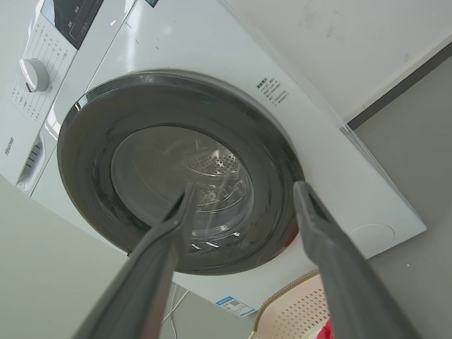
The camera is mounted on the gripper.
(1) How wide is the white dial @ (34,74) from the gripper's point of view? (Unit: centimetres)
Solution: 4 centimetres
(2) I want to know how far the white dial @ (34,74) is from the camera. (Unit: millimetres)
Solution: 398 millimetres
